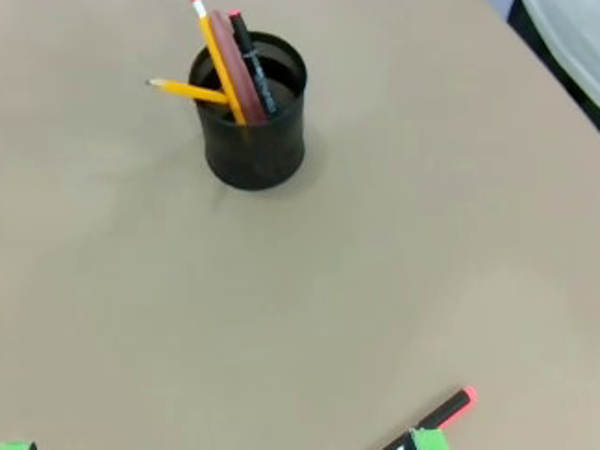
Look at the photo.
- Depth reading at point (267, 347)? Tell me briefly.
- The range from the camera to point (267, 347) is 19.0 inches.
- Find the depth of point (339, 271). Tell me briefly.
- The distance between the lens and point (339, 271) is 20.0 inches.
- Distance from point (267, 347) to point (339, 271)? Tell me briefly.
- The estimated distance from point (267, 347) to point (339, 271) is 3.1 inches.
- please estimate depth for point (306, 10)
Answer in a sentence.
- As far as I can tell, point (306, 10) is 24.1 inches from the camera.
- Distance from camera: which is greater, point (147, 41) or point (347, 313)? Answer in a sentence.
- In this photo, of point (147, 41) and point (347, 313), the more distant one is point (147, 41).
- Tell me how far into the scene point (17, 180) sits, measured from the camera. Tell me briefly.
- In camera coordinates, point (17, 180) has a depth of 21.1 inches.
